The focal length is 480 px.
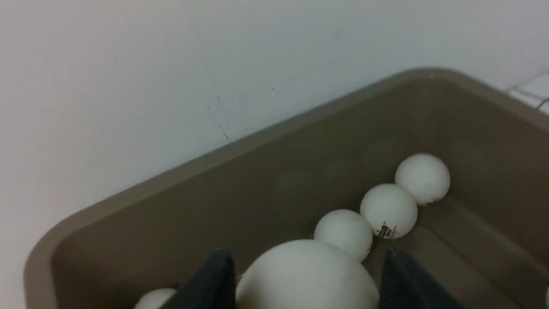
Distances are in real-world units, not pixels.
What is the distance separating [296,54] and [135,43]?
0.105 m

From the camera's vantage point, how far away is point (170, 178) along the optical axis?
11.38 inches

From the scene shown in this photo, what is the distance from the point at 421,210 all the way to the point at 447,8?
0.156m

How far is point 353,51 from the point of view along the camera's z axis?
0.338 metres

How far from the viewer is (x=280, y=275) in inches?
5.09

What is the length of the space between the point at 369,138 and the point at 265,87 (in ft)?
0.296

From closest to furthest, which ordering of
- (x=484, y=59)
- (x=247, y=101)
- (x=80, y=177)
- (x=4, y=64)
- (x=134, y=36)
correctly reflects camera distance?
1. (x=4, y=64)
2. (x=134, y=36)
3. (x=80, y=177)
4. (x=247, y=101)
5. (x=484, y=59)

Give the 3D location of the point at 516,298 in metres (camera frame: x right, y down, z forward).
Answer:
(0.154, 0.091, 0.296)

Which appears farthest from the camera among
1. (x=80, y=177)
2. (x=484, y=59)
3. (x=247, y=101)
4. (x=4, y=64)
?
(x=484, y=59)

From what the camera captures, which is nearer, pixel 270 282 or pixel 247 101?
pixel 270 282

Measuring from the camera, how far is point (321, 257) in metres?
0.134

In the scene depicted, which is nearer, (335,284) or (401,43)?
(335,284)

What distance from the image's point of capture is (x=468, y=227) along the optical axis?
1.136ft

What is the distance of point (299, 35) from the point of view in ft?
1.011

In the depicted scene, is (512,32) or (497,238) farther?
(512,32)

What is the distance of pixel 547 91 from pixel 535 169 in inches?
7.56

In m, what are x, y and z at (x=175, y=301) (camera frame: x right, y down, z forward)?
(-0.019, 0.028, 0.091)

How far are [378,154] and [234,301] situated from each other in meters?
0.271

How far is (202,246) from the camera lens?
316 millimetres

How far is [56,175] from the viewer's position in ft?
0.906

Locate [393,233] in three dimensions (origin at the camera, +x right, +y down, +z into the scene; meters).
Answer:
(0.084, 0.056, 0.333)

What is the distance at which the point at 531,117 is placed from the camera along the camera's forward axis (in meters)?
0.299

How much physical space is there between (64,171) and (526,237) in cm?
30.0
